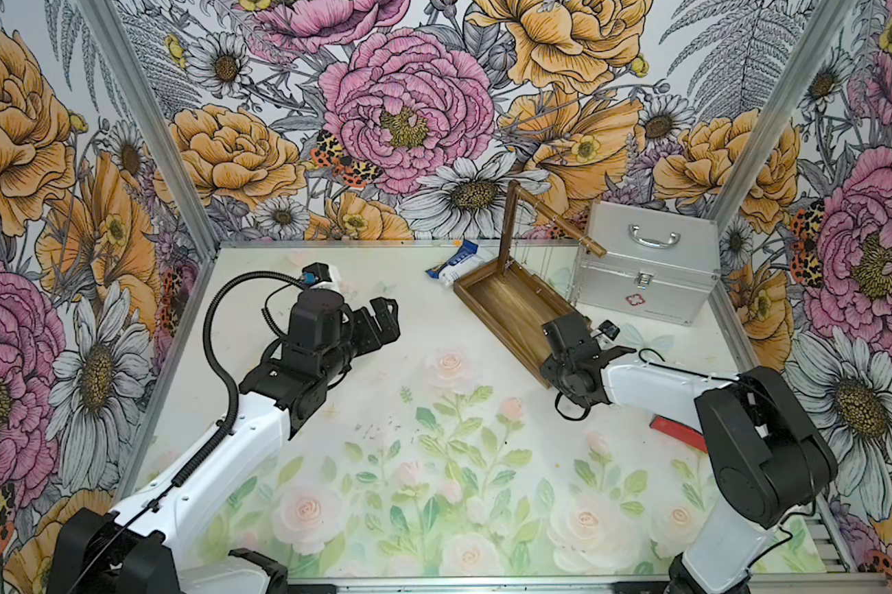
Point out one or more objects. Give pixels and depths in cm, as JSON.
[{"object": "white blue toothpaste tube", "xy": [459, 263], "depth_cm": 115.8}]
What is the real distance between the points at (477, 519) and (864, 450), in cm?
62.3
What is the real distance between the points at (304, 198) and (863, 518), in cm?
118.6
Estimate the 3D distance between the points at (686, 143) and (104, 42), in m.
1.096
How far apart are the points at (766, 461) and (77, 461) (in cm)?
94.2
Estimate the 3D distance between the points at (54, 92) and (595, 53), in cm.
87.4
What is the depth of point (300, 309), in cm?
61.1
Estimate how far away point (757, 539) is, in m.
0.552
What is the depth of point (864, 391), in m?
0.823
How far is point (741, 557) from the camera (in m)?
0.578
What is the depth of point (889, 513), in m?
0.779
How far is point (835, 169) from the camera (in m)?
0.879
